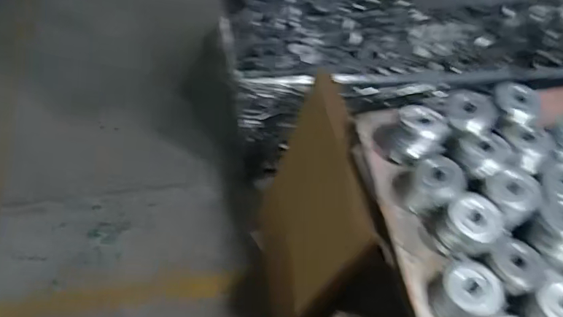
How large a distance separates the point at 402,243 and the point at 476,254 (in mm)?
120

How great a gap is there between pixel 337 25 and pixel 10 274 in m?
1.345

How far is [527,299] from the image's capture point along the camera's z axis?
738mm

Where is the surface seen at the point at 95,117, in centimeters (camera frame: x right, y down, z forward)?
(-78.9, -17.0, 203.9)

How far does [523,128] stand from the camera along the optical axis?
3.066 ft

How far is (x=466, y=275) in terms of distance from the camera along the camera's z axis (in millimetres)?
744

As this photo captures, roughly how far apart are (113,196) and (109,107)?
16.31 inches

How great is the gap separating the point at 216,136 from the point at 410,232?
136.4 centimetres

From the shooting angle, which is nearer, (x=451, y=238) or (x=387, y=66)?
(x=451, y=238)

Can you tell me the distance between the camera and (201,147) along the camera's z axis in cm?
206.3

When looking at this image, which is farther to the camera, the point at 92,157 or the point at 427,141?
the point at 92,157

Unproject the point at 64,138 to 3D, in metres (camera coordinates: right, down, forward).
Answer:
(-0.851, -0.077, 1.874)

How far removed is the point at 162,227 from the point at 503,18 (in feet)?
4.359

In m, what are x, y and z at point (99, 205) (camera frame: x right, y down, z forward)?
(-0.684, 0.178, 1.790)

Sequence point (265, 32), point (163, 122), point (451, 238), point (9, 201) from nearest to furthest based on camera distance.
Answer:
point (451, 238), point (265, 32), point (9, 201), point (163, 122)

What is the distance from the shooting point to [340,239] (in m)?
1.287

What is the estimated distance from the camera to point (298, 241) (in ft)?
4.542

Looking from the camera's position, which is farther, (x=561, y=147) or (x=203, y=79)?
(x=203, y=79)

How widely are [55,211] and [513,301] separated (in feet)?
5.016

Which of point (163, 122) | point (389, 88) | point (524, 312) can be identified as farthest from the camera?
point (163, 122)

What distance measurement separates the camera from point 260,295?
1499 mm

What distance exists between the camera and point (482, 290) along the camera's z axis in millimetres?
743

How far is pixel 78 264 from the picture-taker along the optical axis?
5.529 ft
